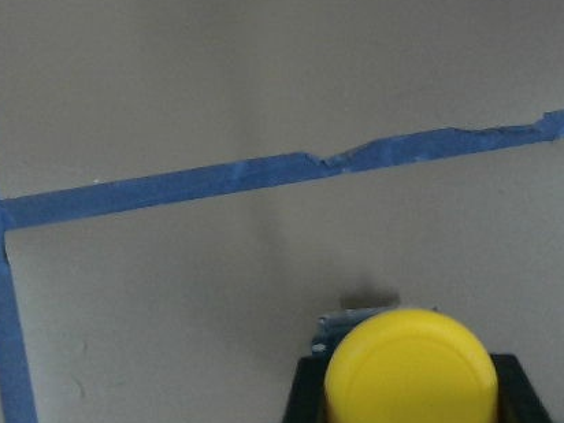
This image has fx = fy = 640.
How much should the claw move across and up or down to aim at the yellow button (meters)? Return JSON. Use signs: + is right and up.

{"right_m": 0.000, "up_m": 0.011}

